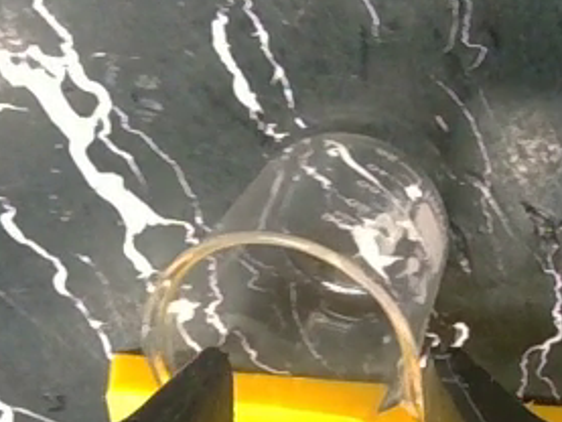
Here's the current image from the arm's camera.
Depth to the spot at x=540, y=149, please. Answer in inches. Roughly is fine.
Roughly 8in
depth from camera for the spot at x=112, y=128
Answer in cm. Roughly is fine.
Roughly 25cm
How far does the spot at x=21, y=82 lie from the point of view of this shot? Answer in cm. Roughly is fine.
Roughly 25cm
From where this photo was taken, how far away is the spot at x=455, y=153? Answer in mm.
Roughly 221mm
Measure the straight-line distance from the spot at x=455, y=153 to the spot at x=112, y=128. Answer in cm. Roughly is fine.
Roughly 9cm
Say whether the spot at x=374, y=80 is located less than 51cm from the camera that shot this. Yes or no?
Yes
